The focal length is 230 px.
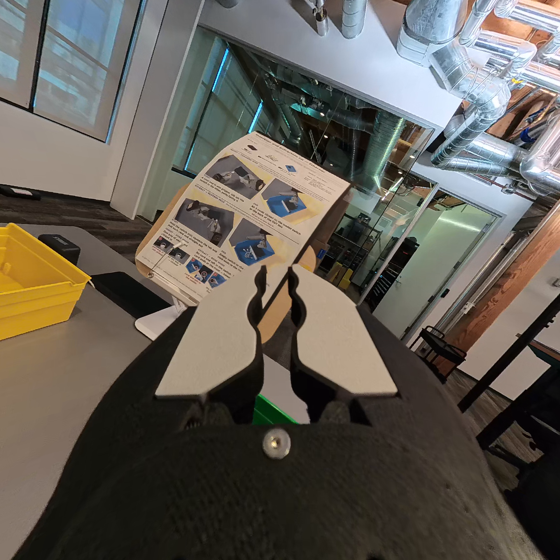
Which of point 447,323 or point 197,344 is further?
point 447,323

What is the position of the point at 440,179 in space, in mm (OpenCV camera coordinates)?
(2295, -1436, 3358)

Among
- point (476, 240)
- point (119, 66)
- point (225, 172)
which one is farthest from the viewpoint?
point (476, 240)

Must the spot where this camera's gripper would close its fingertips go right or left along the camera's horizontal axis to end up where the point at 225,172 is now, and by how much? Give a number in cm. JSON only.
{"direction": "left", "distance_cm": 11.7}

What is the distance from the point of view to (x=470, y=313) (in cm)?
247.7

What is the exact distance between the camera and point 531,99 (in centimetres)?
267.4

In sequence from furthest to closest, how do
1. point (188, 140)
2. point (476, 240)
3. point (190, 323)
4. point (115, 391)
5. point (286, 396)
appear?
point (188, 140) → point (476, 240) → point (286, 396) → point (190, 323) → point (115, 391)

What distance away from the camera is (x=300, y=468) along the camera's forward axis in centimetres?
4.7

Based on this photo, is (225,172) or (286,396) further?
(286,396)

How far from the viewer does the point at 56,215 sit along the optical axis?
7.528 feet

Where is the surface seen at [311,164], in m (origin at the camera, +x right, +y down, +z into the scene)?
(0.078, -0.281, 0.570)

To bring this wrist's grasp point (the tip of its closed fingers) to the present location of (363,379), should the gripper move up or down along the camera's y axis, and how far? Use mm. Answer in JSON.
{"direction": "down", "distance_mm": 35}

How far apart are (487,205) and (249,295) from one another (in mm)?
4438

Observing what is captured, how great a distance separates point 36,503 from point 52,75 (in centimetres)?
342.1

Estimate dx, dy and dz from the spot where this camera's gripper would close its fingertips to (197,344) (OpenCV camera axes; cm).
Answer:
(-2.6, 2.8, -6.6)

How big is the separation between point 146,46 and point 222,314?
3.94m

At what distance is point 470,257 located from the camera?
3.43m

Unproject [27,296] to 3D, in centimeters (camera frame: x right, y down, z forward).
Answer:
(-37.8, 2.5, 35.2)

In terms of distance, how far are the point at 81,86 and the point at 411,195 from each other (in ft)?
14.08

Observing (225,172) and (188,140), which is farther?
(188,140)

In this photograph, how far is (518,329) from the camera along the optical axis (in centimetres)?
387.6

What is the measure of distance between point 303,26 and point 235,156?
2976 mm

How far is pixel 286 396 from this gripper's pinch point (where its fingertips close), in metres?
0.51

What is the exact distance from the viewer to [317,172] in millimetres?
556

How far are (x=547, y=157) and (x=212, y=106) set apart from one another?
4469mm

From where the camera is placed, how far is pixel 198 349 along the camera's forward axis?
0.252 ft

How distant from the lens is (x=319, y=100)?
3830mm
